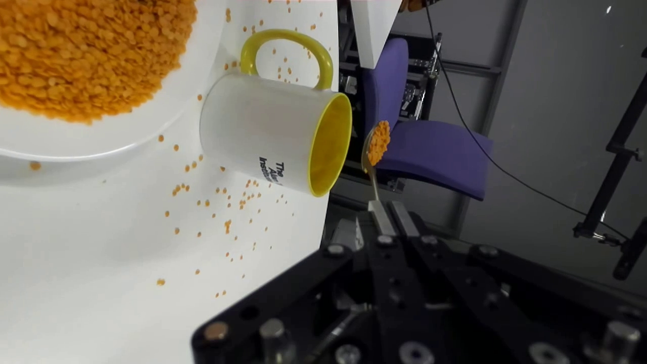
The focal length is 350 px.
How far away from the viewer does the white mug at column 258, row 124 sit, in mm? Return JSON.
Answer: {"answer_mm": 244}
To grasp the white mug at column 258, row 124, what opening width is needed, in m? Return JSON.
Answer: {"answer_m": 0.115}
